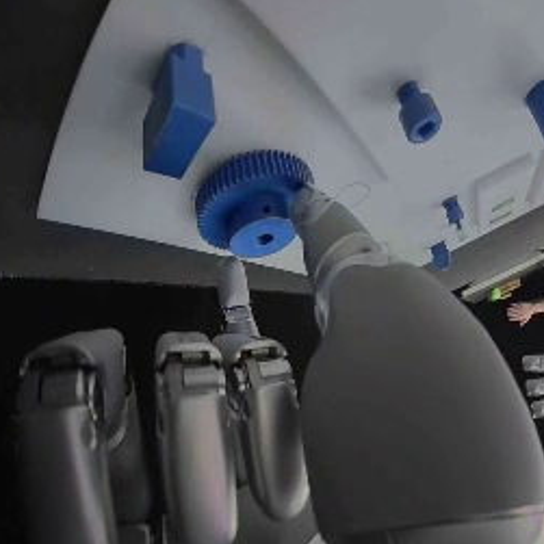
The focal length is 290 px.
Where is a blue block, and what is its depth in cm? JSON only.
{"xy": [180, 109], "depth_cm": 5.9}
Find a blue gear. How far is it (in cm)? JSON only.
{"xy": [256, 200], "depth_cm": 12.3}
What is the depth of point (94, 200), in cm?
10.2
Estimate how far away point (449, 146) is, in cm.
12.8
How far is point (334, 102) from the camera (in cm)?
8.7
